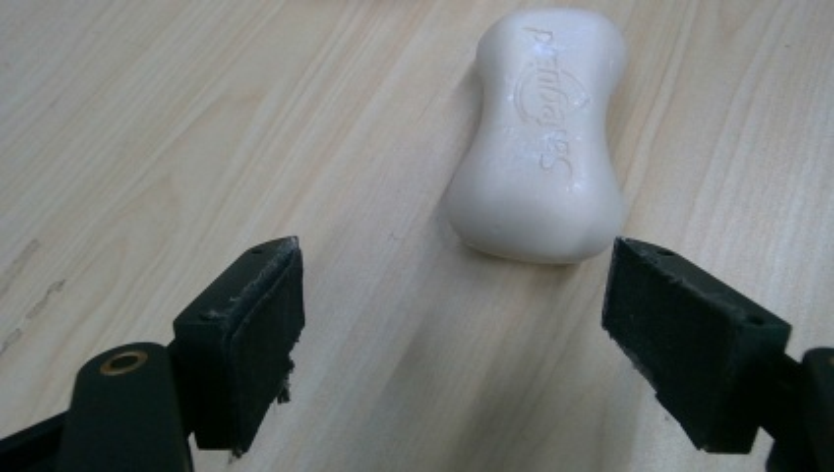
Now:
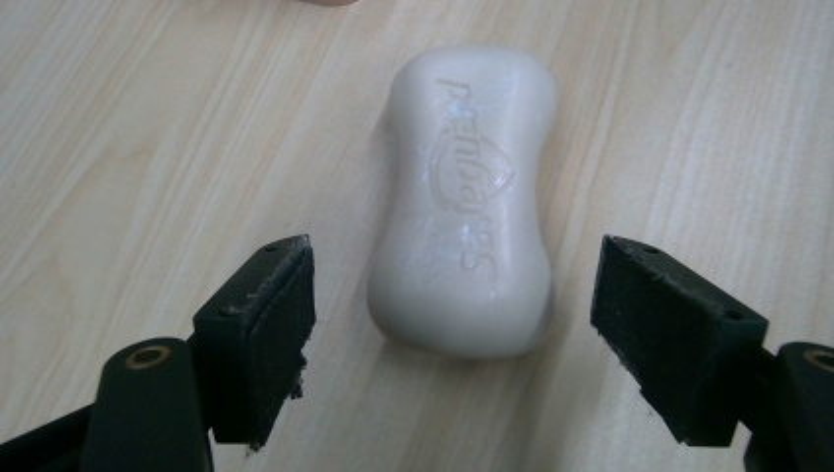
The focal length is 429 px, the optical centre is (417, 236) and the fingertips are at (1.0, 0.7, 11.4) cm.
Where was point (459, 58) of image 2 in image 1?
[544, 13]
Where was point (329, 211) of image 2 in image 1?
[411, 150]
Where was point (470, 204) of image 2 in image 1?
[550, 119]
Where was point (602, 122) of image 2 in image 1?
[665, 88]
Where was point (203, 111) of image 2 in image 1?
[308, 68]
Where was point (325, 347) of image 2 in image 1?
[399, 260]
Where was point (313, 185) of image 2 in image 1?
[399, 129]
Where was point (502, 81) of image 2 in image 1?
[582, 29]
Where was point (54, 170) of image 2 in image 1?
[177, 109]
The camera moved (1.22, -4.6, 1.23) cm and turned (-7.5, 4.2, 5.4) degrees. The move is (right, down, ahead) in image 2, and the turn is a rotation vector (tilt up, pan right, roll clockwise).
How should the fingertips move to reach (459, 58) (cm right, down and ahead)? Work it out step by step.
Same point in image 1: (544, 13)
Lens distortion: small
Without the rotation = (544, 13) rotated by (7.5, -4.2, -5.4) degrees = (494, -70)
Parallax in y = -70 - 58 = -128 px
Pixels from centre = -70 - 236 = -306 px
Depth = (focal length × move down - pixels from centre × move ahead) / parallax = (429 × (-4.6) - (-306) × 1.23) / (-128) = (-1973.4 - (-376.38)) / (-128) = -1597.02 / (-128) = 12.5 cm
Right of the camera = (x - centre x) × depth / focal length = (459 - 417) × 12.5 / 429 = 1.2 cm
Down from the camera = (y - centre y) × depth / focal length = (58 - 236) × 12.5 / 429 = -5.2 cm
Offset = (right, down, depth) - fingertips = (1.2, -5.2, 12.5) - (1.0, 0.7, 11.4) = (0.2, -5.9, 1.1) cm
Is that point where the fingertips would close? no
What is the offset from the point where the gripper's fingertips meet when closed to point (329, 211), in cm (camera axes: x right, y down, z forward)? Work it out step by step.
Same point in image 1: (411, 150)
Lens distortion: small
Without the rotation = (411, 150) rotated by (7.5, -4.2, -5.4) degrees = (368, 92)
Parallax in y = 92 - 211 = -119 px
Pixels from centre = 92 - 236 = -144 px
Depth = (focal length × move down - pixels from centre × move ahead) / parallax = (429 × (-4.6) - (-144) × 1.23) / (-119) = (-1973.4 - (-177.12)) / (-119) = -1796.28 / (-119) = 15.1 cm
Right of the camera = (x - centre x) × depth / focal length = (329 - 417) × 15.1 / 429 = -3.1 cm
Down from the camera = (y - centre y) × depth / focal length = (211 - 236) × 15.1 / 429 = -0.9 cm
Offset = (right, down, depth) - fingertips = (-3.1, -0.9, 15.1) - (1.0, 0.7, 11.4) = (-4.1, -1.6, 3.7) cm
Is that point where the fingertips would close? no
